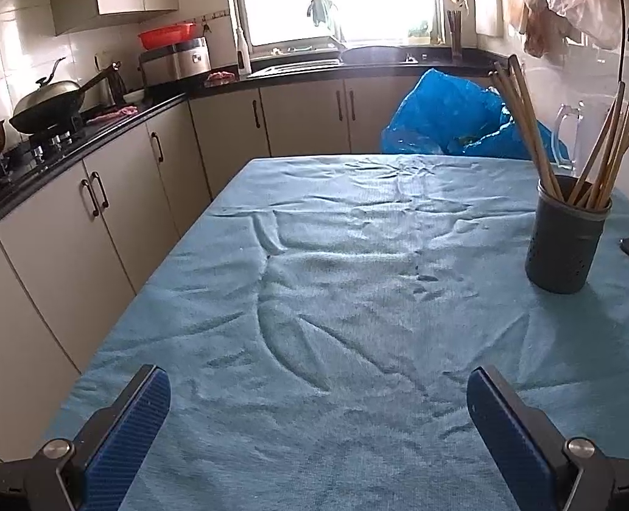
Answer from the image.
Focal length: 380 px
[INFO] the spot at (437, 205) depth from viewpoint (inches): 20
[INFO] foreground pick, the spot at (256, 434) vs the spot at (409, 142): spot at (256, 434)
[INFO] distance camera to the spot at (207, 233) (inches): 20
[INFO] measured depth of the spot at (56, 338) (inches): 34
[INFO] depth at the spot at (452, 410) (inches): 10
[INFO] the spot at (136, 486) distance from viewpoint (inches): 8
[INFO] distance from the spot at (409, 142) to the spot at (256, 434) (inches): 30
